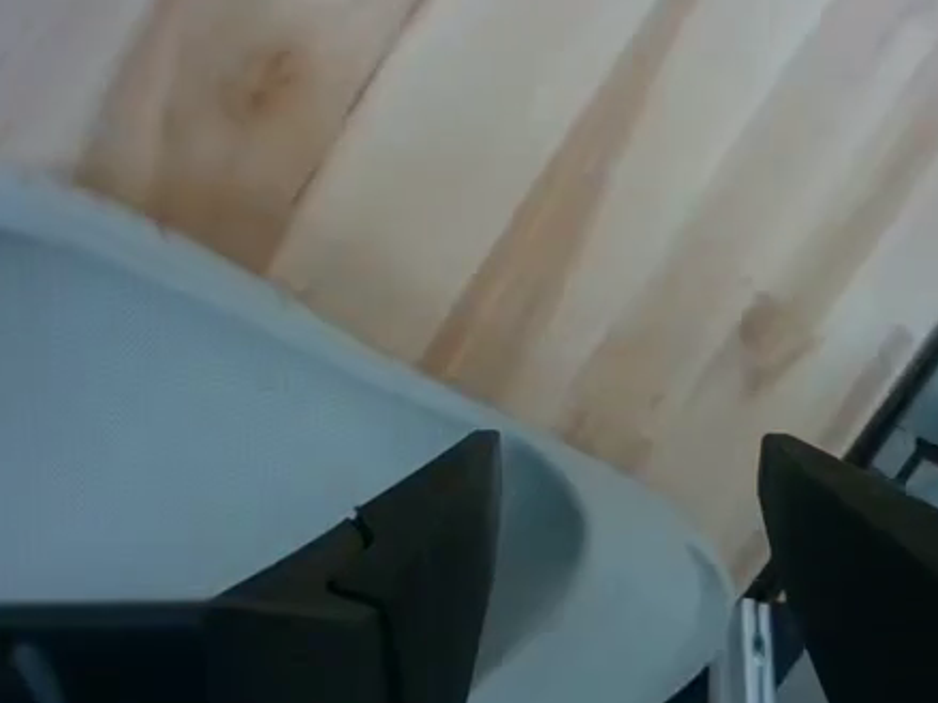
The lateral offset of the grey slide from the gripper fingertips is 9.2cm to the left.
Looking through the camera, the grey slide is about 13.2cm away.
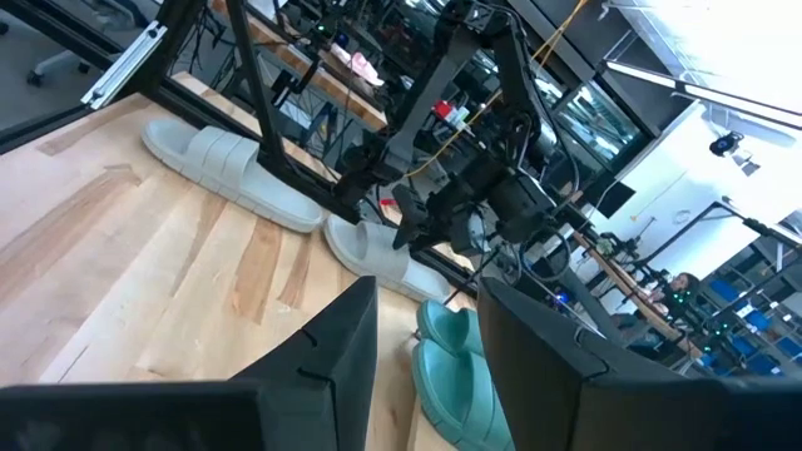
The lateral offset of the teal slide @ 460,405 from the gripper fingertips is 5.1cm to the right.
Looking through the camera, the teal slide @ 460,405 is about 40.9cm away.
